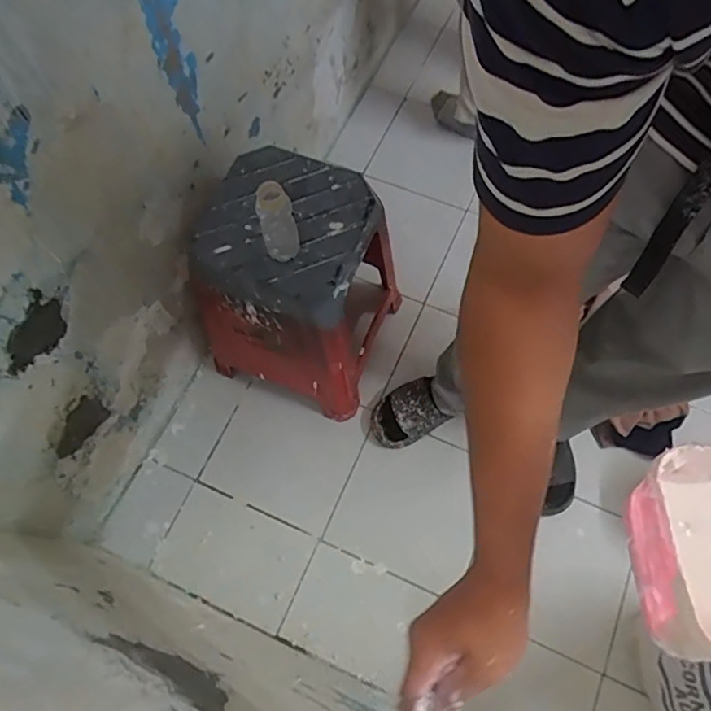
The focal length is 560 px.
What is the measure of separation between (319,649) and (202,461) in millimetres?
455

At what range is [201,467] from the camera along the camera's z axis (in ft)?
4.002

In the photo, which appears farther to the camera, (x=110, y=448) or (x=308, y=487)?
(x=308, y=487)

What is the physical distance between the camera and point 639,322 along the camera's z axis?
0.776 metres

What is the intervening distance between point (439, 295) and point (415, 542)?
23.35 inches

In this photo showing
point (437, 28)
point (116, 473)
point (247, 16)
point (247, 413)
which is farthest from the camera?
point (437, 28)

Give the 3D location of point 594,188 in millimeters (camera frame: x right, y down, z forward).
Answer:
(138, -97, 321)

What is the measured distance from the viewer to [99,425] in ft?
3.299

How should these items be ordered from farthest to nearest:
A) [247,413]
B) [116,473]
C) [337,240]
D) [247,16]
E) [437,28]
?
1. [437,28]
2. [247,413]
3. [116,473]
4. [247,16]
5. [337,240]

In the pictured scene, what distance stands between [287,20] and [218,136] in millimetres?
297

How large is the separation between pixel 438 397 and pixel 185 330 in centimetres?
56.5

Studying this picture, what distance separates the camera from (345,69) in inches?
59.64

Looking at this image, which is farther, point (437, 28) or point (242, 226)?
point (437, 28)

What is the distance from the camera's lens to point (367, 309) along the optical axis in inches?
52.40

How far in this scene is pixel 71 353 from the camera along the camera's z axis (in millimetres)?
853

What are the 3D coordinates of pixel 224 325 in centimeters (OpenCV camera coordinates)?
(-24.8, -5.6, 105.1)

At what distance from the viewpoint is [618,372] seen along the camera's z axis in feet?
2.978

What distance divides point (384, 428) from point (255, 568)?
0.394 meters

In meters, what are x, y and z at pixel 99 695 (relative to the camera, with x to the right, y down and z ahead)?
(-0.208, 0.276, 0.451)

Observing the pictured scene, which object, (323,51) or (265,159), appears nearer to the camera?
(265,159)

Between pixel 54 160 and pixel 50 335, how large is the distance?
0.244 m

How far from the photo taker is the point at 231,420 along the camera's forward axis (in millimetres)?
1269

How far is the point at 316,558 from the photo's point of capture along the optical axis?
3.786 ft
